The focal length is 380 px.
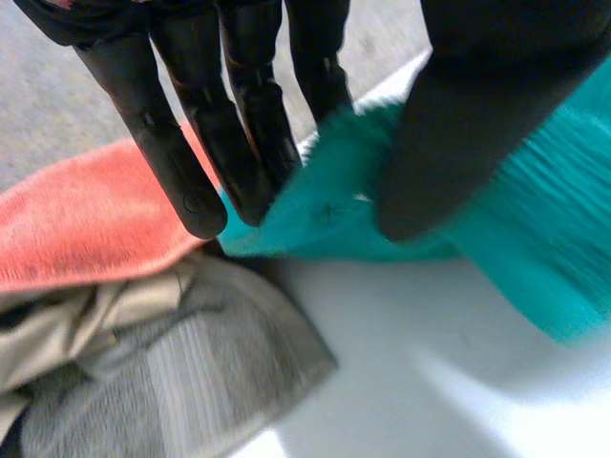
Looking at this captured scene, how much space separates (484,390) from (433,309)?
0.160 feet

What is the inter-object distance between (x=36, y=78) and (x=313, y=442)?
580 mm

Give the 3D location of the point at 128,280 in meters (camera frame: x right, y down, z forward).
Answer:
(-0.113, 0.030, 0.236)

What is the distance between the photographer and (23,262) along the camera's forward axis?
0.198 meters

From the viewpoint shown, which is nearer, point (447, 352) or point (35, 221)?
point (447, 352)

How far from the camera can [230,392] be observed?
21.5cm

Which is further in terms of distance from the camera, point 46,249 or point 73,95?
point 73,95

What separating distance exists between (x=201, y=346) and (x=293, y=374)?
6.6 centimetres

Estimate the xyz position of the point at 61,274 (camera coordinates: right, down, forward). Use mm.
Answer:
(-135, 23, 205)

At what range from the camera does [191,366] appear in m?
0.226

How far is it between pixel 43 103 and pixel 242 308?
0.462 metres

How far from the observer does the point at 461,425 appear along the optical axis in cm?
15.3

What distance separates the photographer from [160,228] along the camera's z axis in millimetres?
245

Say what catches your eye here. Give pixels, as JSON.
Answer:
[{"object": "green towel", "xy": [535, 249]}]

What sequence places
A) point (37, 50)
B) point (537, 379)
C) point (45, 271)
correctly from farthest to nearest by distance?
point (37, 50) > point (45, 271) > point (537, 379)

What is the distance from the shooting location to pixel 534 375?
0.153 m

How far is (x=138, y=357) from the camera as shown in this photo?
0.229 metres

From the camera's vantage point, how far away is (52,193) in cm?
24.0
